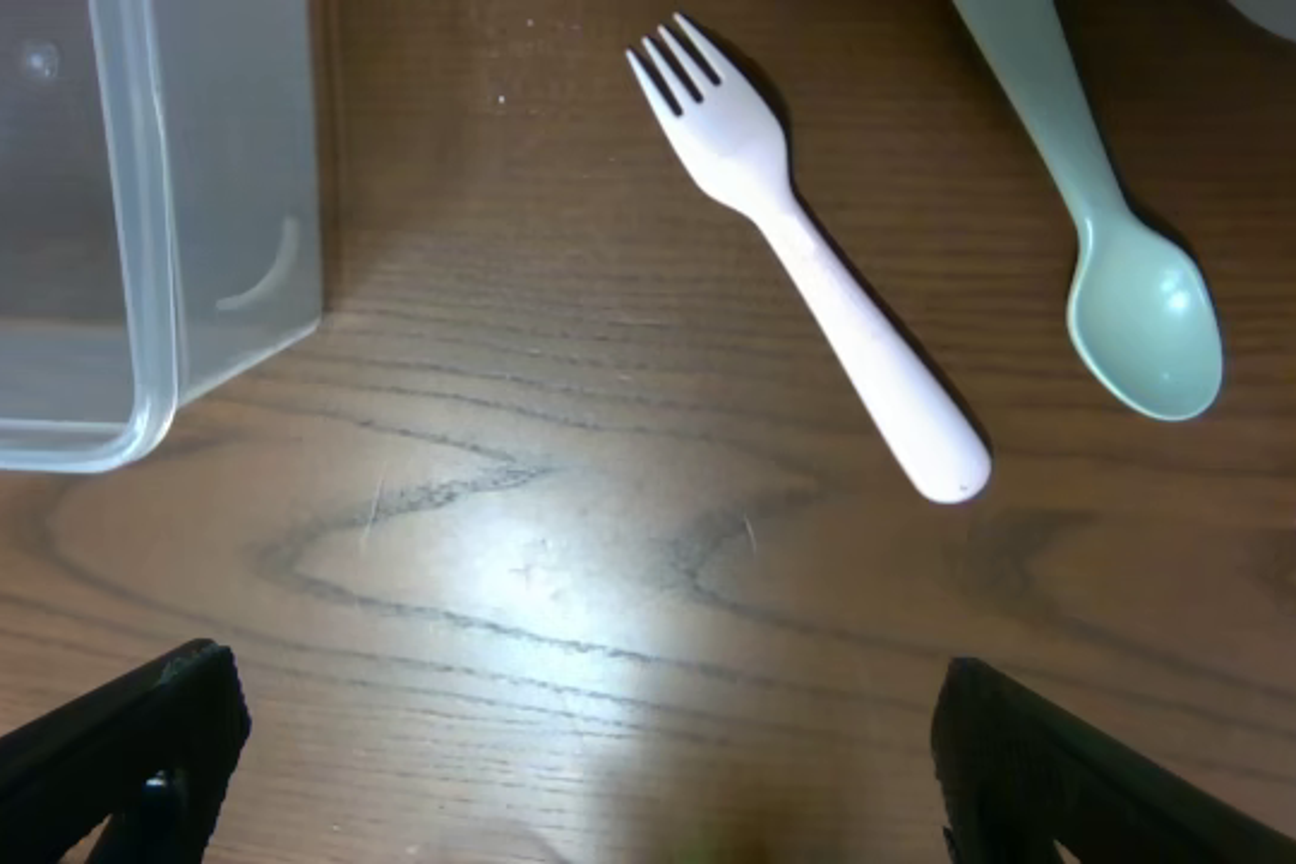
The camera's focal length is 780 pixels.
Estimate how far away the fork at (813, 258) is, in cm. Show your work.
Actual span ≈ 14.8 cm
Opposite edges: (674, 64), (979, 488)
Apparent span = √((979 − 674)² + (488 − 64)²) = 522 px
Distance = focal length × actual span / apparent span = 780 × 14.8 / 522 = 22.1 cm
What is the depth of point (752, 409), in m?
0.234
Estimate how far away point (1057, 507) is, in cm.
23.0
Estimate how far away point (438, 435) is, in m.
0.251
